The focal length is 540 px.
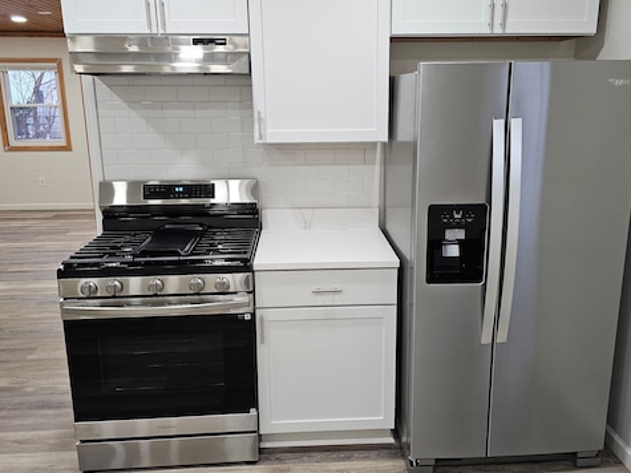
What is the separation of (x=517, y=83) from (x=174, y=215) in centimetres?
172

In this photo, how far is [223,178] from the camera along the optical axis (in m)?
2.77

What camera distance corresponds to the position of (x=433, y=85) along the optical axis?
6.21ft

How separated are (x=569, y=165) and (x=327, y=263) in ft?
3.29

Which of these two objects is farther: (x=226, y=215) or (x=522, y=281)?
(x=226, y=215)

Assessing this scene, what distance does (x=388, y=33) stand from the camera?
230cm

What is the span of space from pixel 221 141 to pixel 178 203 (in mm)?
380

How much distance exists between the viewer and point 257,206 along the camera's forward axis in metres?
2.75

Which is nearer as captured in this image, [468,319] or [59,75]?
[468,319]

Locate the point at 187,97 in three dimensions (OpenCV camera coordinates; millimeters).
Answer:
(-630, -689, 2696)

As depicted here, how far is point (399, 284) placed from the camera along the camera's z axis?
2.31 m

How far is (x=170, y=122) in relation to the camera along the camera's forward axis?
2.72 metres

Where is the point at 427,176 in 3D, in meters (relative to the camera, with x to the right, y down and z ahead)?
(0.41, -0.22, 1.97)

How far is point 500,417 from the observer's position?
221cm

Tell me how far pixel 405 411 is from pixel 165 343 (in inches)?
41.5

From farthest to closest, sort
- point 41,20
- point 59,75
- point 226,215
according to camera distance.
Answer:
point 59,75 → point 41,20 → point 226,215

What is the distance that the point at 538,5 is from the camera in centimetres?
227

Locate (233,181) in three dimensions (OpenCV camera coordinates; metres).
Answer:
(-0.41, -0.28, 2.73)

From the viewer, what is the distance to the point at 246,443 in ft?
7.71

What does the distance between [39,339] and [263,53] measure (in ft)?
8.41

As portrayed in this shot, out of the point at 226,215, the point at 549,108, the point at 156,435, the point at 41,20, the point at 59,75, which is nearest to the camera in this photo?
the point at 549,108

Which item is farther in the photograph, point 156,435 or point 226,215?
point 226,215

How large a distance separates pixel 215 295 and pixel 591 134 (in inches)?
61.6
